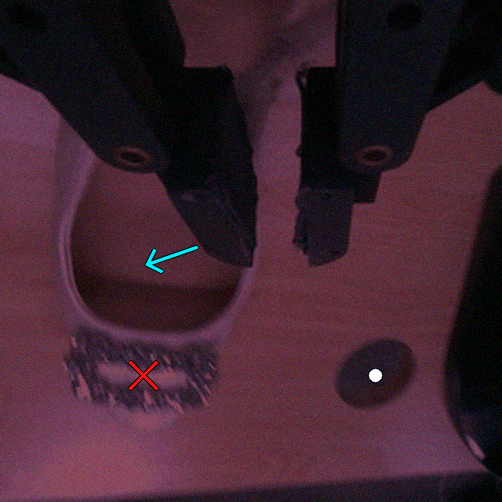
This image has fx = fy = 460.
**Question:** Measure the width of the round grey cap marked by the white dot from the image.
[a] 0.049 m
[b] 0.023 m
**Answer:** a

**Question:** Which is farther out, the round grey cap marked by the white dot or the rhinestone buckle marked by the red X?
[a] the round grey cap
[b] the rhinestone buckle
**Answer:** a

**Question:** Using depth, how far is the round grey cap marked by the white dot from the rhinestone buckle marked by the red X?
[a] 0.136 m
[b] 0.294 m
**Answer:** a

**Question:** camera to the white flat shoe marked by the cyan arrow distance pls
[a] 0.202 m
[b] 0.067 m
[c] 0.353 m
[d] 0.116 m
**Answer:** a

